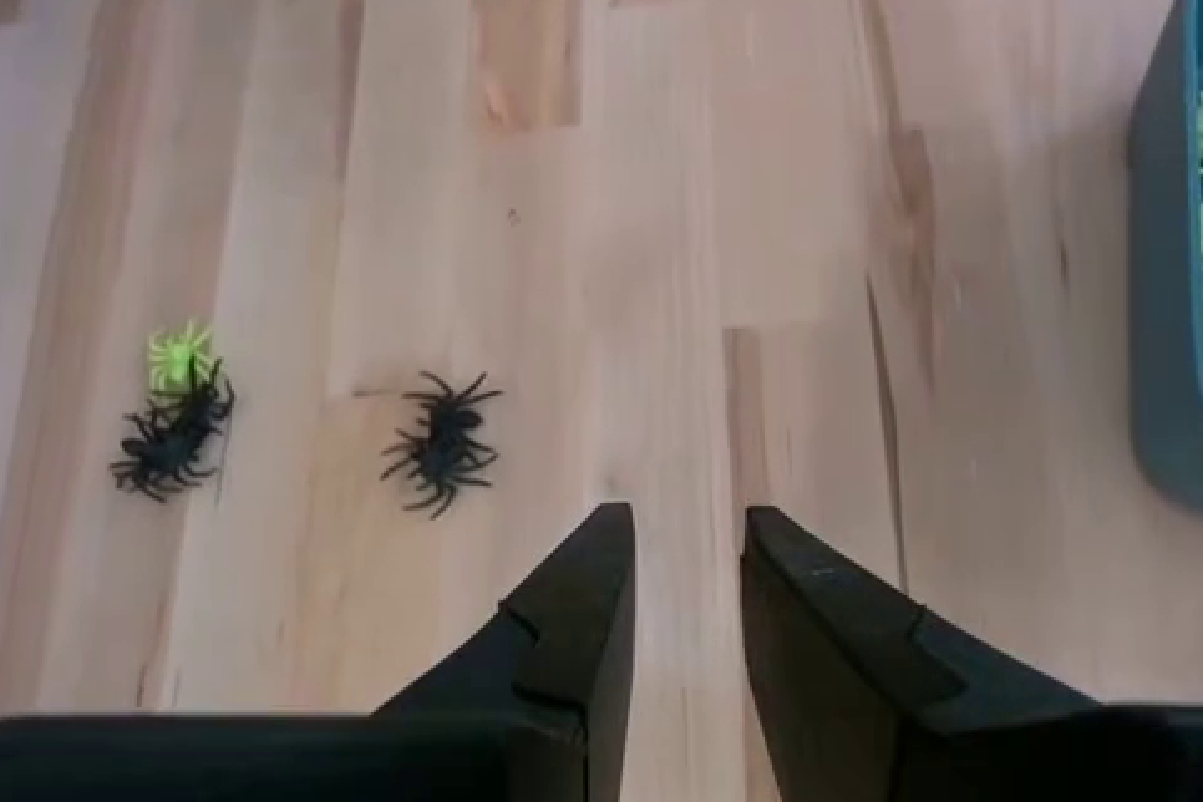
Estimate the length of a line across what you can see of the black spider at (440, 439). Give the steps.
True span ≈ 4.1 cm
Edge pixels: (435, 517), (445, 385)
Span in pixels = √((445 − 435)² + (517 − 385)²) = 132 px
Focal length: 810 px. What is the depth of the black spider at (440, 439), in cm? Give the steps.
Distance = focal length × true span / span in pixels = 810 × 4.1 / 132 = 25.2 cm
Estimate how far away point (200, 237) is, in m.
0.29
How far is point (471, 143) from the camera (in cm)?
28.3
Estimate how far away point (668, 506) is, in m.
0.23
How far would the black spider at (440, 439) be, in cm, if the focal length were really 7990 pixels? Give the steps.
Distance = focal length × true span / span in pixels = 7990 × 4.1 / 132 = 248.2 cm
